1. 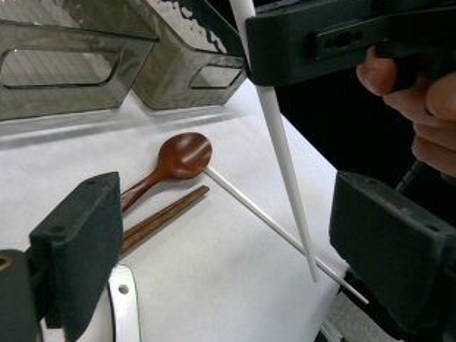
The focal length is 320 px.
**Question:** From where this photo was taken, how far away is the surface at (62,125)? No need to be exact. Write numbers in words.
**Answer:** nine inches

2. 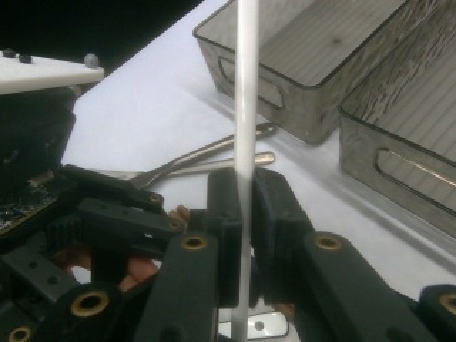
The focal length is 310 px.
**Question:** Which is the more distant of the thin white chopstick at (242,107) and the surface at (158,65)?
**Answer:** the surface at (158,65)

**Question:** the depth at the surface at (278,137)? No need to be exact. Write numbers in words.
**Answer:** twelve inches

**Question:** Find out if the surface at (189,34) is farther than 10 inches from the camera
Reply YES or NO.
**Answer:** YES

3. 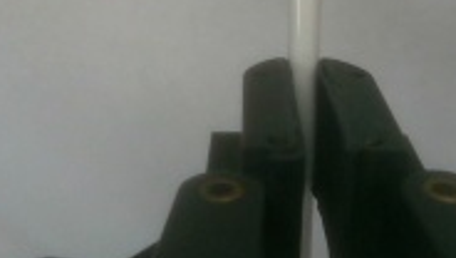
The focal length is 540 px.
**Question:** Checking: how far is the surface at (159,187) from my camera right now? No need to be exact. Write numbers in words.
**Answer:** seven inches

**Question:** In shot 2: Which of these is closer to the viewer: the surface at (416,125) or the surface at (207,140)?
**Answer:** the surface at (416,125)

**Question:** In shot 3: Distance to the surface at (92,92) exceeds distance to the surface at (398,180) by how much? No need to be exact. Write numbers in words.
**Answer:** four inches

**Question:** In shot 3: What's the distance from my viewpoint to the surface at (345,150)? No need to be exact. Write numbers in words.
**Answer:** three inches

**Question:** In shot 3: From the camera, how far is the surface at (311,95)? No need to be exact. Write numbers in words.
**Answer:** four inches

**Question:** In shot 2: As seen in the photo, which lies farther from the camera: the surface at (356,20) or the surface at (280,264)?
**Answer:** the surface at (356,20)

